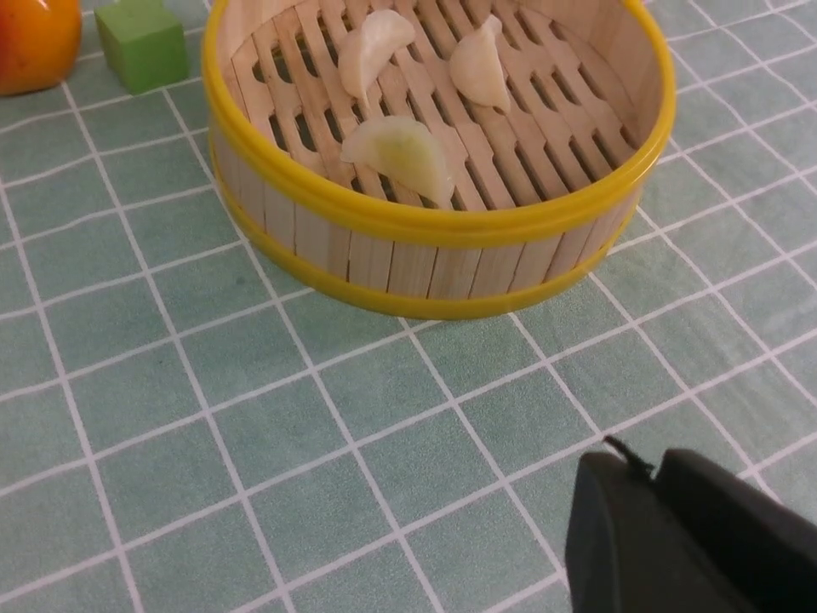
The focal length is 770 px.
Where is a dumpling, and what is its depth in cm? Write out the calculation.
Pixel: (390, 143)
Edges: (355, 129), (451, 174)
Size in pixels = sqrt((451 - 355)**2 + (174 - 129)**2) = 106 px
True size ~ 4.8 cm
Depth = focal length * true size / size in pixels = 770 * 4.8 / 106 = 34.9 cm
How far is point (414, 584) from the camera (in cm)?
28.8
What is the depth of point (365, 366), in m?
0.340
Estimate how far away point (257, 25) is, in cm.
40.9
